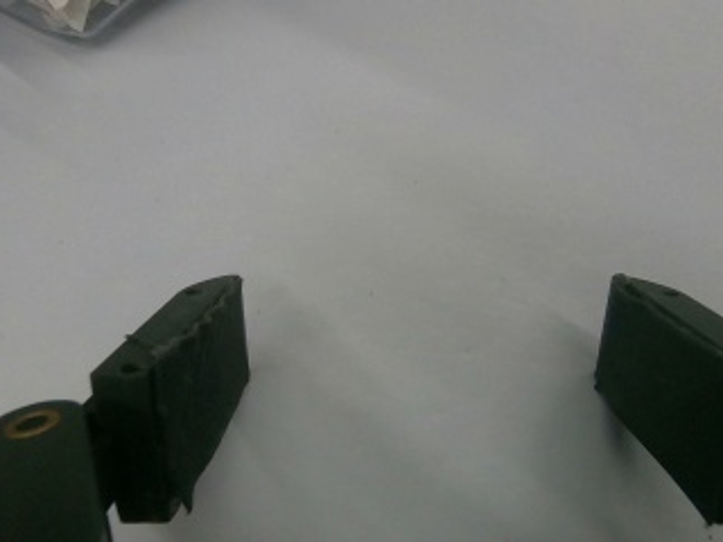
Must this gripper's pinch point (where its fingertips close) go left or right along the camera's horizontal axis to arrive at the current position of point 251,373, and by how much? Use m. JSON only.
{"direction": "left", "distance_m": 0.036}

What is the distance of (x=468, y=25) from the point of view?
159mm

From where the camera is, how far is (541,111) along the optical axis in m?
0.139

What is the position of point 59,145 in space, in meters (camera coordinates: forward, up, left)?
(0.139, 0.035, 0.084)

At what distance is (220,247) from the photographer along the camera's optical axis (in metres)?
0.121

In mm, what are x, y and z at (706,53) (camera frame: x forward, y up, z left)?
(150, 69, -108)

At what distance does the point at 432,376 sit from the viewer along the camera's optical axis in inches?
4.09

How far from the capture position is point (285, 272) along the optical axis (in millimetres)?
117

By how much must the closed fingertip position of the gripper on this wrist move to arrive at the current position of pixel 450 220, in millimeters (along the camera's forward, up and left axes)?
(11, 19, -10)

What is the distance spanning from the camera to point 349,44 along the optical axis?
156 mm

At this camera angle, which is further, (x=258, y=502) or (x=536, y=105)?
(x=536, y=105)

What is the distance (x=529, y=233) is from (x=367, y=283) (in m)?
0.042

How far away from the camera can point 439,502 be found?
0.092m

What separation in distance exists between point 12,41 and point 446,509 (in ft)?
0.619

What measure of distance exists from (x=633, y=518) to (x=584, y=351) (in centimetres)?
3.3

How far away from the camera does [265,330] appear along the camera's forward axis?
11.0 cm

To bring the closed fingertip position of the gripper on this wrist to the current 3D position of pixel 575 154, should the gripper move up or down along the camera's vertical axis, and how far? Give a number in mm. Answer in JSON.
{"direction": "up", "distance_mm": 38}

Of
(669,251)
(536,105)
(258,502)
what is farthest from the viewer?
(536,105)

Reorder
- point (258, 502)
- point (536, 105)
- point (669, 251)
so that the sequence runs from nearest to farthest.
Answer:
point (258, 502) → point (669, 251) → point (536, 105)

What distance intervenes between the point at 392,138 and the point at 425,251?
37 mm

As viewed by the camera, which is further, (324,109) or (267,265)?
(324,109)

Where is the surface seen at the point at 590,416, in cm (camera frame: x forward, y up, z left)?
(9.9, -3.0, -4.7)

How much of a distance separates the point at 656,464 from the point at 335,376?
0.216ft

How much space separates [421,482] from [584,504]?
1.21 inches

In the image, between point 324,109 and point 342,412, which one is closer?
point 342,412

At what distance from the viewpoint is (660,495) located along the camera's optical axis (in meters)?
0.091

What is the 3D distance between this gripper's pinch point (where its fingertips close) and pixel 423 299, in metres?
0.002
